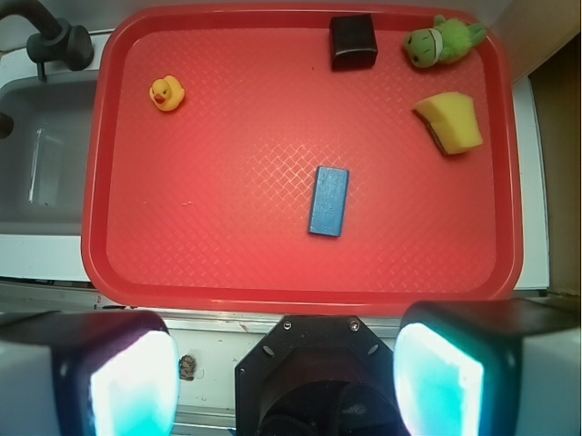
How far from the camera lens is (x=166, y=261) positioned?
0.29 m

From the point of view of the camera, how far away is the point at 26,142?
31.0 cm

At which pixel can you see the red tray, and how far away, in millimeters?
(300, 294), 272 millimeters

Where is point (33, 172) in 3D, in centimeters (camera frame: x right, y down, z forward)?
(-26.4, -5.5, 30.7)

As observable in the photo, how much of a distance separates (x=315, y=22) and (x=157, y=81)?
168mm

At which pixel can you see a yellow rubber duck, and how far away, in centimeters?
(165, 94), 27.8 centimeters

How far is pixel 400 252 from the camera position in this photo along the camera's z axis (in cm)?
27.5

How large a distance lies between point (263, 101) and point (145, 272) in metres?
0.20

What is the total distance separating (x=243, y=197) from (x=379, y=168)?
132 mm

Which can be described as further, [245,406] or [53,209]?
[53,209]

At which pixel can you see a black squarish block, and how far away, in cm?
[354,41], 27.4 cm

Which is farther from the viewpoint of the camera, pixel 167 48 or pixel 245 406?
pixel 167 48

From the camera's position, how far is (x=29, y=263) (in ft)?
0.98

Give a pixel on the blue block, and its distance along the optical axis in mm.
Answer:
(327, 201), 269 mm

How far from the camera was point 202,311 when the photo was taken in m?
0.28

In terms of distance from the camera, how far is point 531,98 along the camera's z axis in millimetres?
288

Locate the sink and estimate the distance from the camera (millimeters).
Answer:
(36, 163), 307 millimeters

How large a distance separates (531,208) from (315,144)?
22.4 cm

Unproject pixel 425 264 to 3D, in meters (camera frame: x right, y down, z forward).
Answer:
(0.137, 0.039, 0.273)

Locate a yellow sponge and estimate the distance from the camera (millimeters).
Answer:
[450, 121], 255 millimeters

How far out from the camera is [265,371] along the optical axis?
0.25 meters

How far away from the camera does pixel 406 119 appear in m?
0.29
